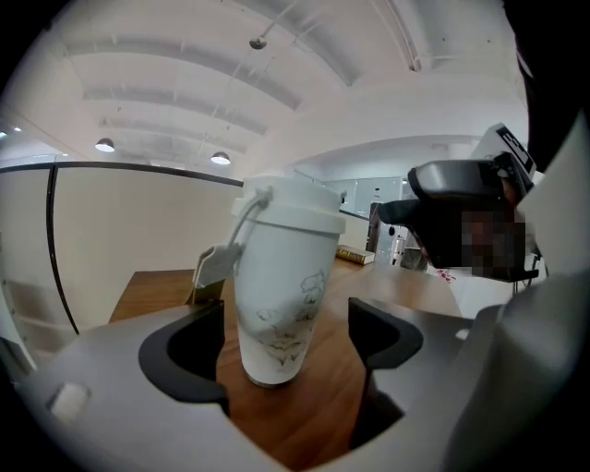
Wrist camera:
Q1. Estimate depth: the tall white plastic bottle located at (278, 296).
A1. 7.6 cm.

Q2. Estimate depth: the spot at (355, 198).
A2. 414.1 cm.

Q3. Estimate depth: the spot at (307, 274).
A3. 7.6 cm.

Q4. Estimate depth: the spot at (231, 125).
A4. 316.9 cm.

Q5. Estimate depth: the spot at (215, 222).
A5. 38.4 cm.

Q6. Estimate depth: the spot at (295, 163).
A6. 322.9 cm.

